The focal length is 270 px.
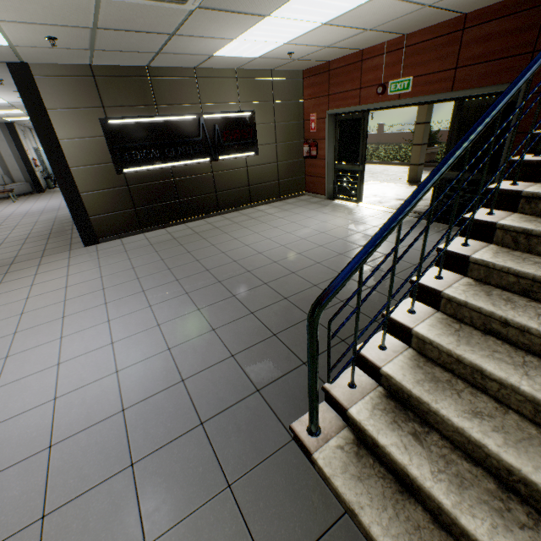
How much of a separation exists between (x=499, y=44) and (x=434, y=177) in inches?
177

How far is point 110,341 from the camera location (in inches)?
119

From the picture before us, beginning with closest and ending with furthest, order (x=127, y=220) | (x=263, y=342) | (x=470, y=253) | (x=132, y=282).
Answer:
1. (x=470, y=253)
2. (x=263, y=342)
3. (x=132, y=282)
4. (x=127, y=220)

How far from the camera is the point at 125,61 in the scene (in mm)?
4984

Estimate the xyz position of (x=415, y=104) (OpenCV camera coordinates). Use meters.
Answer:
(2.89, -3.31, 5.39)

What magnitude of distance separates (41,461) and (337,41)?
6.97m

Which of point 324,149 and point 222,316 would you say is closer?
point 222,316

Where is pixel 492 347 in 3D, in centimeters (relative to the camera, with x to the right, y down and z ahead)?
(131, 46, 160)

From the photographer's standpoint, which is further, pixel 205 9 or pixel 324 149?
pixel 324 149

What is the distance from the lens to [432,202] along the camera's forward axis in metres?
1.58

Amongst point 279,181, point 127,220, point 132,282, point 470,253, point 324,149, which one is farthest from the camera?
point 279,181

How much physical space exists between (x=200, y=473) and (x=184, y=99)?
682cm

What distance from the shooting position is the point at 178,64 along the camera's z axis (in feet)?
18.2

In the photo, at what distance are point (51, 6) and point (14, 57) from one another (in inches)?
91.7

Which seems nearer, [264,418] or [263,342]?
[264,418]

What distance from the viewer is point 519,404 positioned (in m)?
1.40

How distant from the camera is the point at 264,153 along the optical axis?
7484mm

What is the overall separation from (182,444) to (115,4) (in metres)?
4.38

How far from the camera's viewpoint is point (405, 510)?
1.38 meters

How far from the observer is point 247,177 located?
7469 mm

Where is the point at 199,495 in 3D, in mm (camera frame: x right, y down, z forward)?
(-433, 1381, 1658)

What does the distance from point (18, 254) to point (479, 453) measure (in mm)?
8040

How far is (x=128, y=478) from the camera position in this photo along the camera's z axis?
5.82ft
